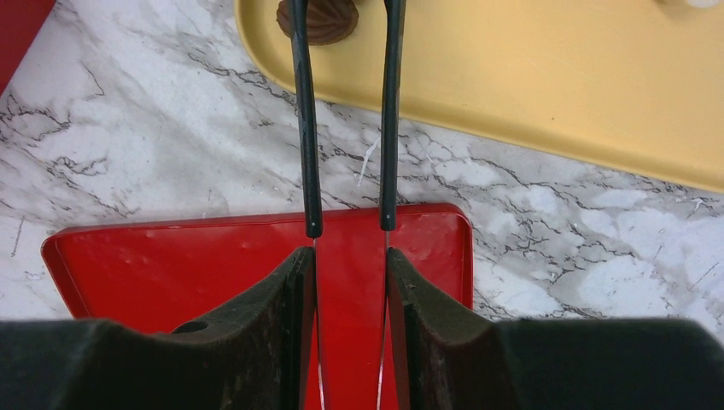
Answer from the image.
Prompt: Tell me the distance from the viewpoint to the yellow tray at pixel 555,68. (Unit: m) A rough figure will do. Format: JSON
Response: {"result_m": 0.18}

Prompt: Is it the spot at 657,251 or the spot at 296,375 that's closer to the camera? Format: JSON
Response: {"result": "spot at 296,375"}

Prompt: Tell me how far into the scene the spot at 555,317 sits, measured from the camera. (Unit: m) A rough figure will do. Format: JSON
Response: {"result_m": 0.25}

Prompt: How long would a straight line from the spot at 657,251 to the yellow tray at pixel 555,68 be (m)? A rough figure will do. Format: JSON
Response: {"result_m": 0.13}

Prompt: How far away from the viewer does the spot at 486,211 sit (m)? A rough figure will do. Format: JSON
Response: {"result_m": 0.21}

